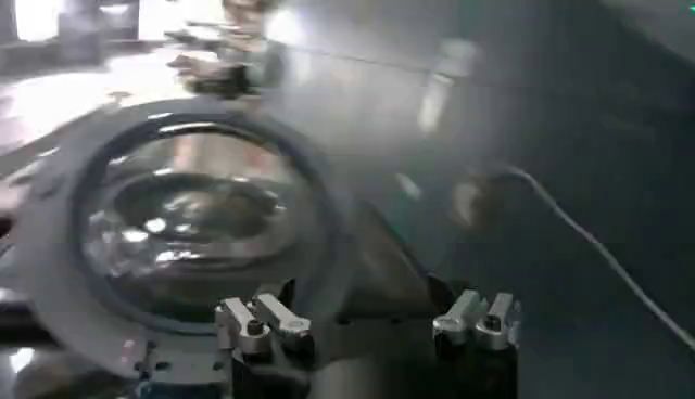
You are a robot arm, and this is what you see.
[request] Depth reading at the surface at [365, 267], in cm? Just the number.
[reply] 92.5
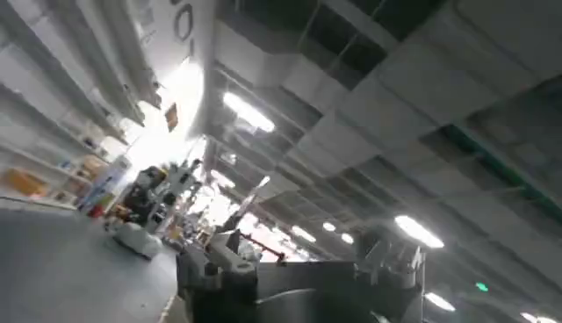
[request] Depth reading at the surface at [479, 125], in cm? Just the number.
[reply] 365.8
